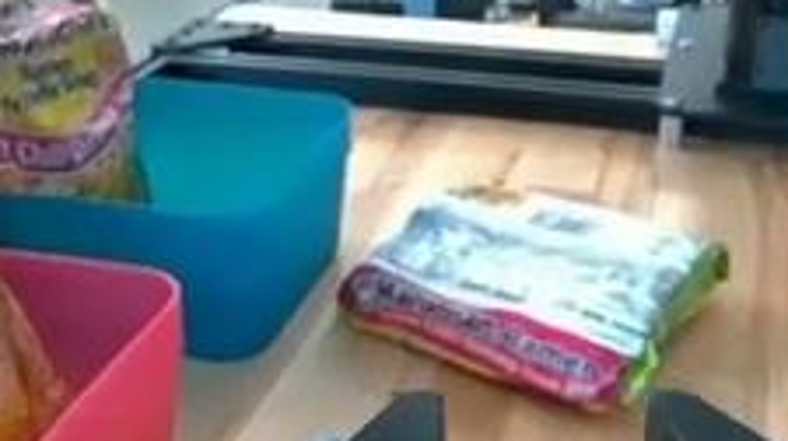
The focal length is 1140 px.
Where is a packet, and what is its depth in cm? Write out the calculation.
Location: (537, 288)
Opposite edges: (389, 241), (673, 332)
Span in the image = sqrt((673 - 389)^2 + (332 - 241)^2) = 298 px
Physical span ≈ 12.1 cm
Distance = focal length * physical span / span in the image = 1140 * 12.1 / 298 = 46.3 cm
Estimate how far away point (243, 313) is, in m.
0.429
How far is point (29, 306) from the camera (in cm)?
39.4
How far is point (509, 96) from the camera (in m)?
0.664
